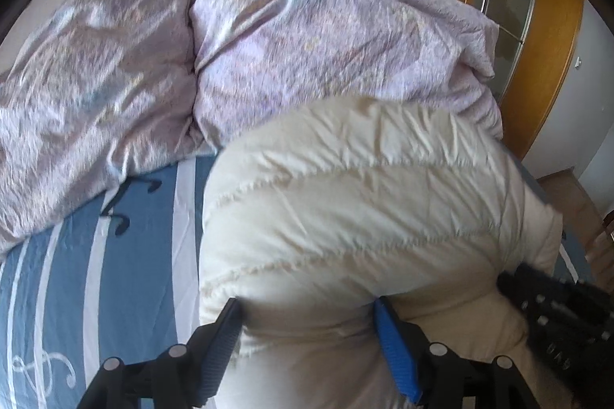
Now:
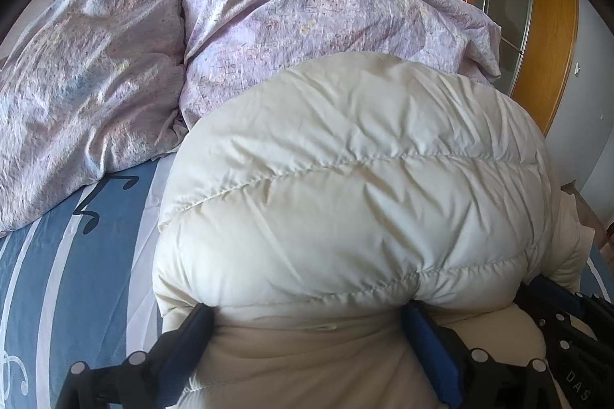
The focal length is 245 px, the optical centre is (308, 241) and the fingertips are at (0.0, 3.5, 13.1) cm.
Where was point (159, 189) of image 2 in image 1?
[185, 191]
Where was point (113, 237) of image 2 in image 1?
[147, 237]
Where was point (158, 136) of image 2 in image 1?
[177, 143]
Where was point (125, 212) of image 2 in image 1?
[154, 213]
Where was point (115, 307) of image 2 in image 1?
[160, 299]
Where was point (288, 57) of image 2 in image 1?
[294, 72]
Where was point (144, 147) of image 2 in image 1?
[165, 153]
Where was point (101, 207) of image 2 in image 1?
[129, 210]
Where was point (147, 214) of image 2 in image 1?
[177, 214]
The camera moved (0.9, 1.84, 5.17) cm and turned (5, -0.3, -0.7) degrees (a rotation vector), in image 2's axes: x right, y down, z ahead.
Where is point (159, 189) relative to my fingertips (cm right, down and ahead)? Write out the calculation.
Same point in image 1: (185, 191)
Lens distortion: too large to triangulate
Depth: about 22.3 cm
Right of the camera: about -15.9 cm
Down from the camera: about -5.6 cm
Offset = (right, down, depth) - fingertips = (-15.9, -5.6, 22.3) - (0.0, 3.5, 13.1) = (-15.9, -9.1, 9.2) cm
Is that point where the fingertips would close? no
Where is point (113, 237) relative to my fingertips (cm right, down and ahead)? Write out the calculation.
Same point in image 1: (147, 237)
Lens distortion: too large to triangulate
Depth: about 18.0 cm
Right of the camera: about -18.7 cm
Down from the camera: about -0.4 cm
Offset = (right, down, depth) - fingertips = (-18.7, -0.4, 18.0) - (0.0, 3.5, 13.1) = (-18.7, -3.9, 4.9) cm
Is that point where the fingertips would close? no
